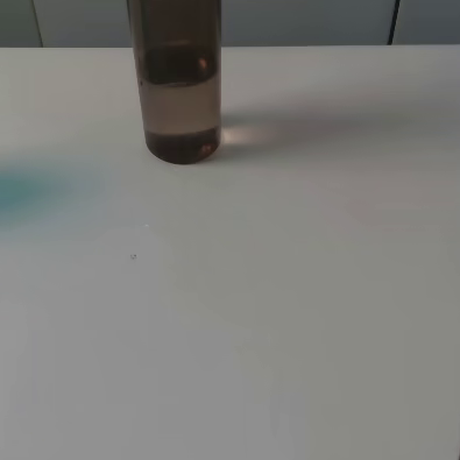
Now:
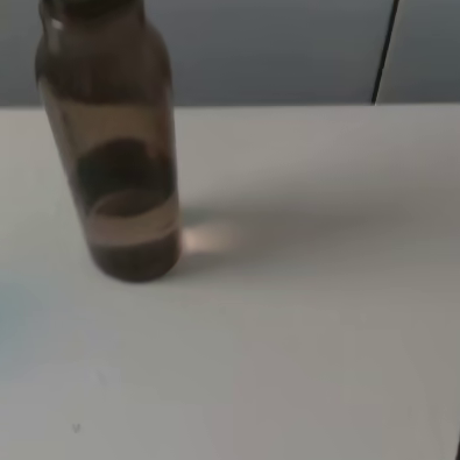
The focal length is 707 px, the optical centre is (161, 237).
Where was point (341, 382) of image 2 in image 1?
[352, 228]
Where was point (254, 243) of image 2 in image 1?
[281, 139]
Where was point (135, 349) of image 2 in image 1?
[184, 207]
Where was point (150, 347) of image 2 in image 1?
[196, 206]
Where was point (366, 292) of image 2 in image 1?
[373, 171]
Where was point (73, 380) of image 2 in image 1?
[134, 226]
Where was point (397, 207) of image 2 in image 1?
[400, 115]
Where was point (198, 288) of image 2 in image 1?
[235, 168]
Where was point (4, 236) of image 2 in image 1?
[76, 135]
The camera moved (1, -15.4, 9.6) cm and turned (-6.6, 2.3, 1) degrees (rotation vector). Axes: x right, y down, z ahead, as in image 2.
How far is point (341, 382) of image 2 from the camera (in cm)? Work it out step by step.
In image 1: (352, 228)
Lens distortion: small
With the camera's turn undone = (352, 228) rotated by (6.6, -2.3, -1) degrees = (322, 143)
Shift in y = 143 - 382 = -239 px
Pixels from centre = 143 - 237 = -94 px
Depth = (focal length * move down - pixels from centre * move ahead) / shift = (707 * (-15.4) - (-94) * 9.6) / (-239) = (-10887.8 - (-902.4)) / (-239) = -9985.4 / (-239) = 41.8 cm
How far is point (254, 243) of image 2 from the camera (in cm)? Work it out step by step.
In image 1: (281, 139)
Lens distortion: small
With the camera's turn undone = (281, 139) rotated by (6.6, -2.3, -1) degrees = (252, 53)
Shift in y = 53 - 243 = -190 px
Pixels from centre = 53 - 237 = -184 px
Depth = (focal length * move down - pixels from centre * move ahead) / shift = (707 * (-15.4) - (-184) * 9.6) / (-190) = (-10887.8 - (-1766.4)) / (-190) = -9121.4 / (-190) = 48.0 cm
